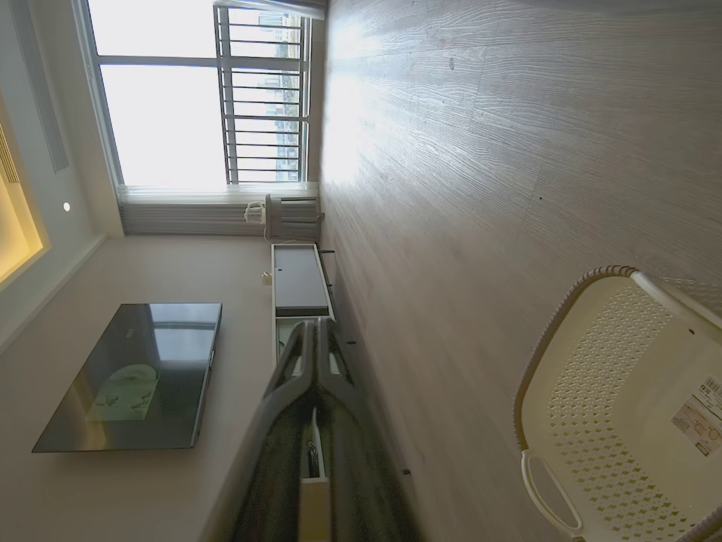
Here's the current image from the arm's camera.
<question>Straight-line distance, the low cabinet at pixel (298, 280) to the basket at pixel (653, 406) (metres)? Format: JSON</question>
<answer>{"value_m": 2.01}</answer>
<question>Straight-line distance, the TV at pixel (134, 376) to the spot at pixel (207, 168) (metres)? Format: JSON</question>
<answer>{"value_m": 2.35}</answer>
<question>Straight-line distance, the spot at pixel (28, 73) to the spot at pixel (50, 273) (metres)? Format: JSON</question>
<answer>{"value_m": 1.70}</answer>
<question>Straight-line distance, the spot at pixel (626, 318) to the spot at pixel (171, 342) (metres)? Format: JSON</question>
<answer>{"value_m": 2.31}</answer>
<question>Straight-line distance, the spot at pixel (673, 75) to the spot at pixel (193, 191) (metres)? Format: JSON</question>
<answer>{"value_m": 3.78}</answer>
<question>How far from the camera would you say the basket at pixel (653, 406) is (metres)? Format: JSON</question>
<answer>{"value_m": 0.50}</answer>
